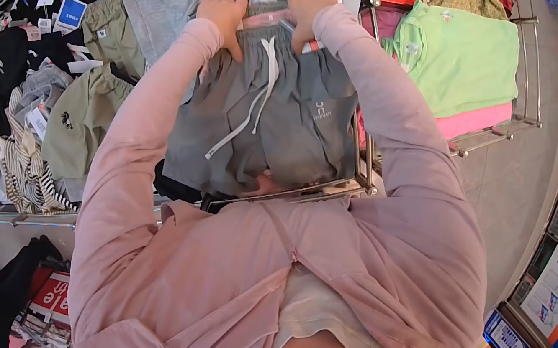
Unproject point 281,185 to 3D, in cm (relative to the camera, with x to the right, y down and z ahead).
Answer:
(0.6, 2.8, 61.1)

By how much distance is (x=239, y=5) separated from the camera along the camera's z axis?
1.142 ft

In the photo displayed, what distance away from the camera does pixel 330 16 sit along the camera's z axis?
29.5cm

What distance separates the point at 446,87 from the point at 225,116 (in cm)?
55.3

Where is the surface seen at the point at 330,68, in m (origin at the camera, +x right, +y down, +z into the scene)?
(0.092, -0.181, 0.414)

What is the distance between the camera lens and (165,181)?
1.876 ft

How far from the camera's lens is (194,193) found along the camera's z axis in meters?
0.607

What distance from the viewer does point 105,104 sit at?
1.453ft

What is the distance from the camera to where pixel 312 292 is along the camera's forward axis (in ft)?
0.709

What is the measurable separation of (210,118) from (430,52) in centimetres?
54.0

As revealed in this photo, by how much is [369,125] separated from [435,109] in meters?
0.335

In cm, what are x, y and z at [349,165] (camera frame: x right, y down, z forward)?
(16.7, -1.8, 59.8)

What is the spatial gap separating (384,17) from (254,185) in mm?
517

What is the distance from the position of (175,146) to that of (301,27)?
1.258 feet

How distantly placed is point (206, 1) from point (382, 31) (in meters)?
0.418

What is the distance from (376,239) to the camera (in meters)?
0.283

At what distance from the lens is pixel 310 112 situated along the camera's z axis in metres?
0.538

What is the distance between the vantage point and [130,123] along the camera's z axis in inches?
10.20
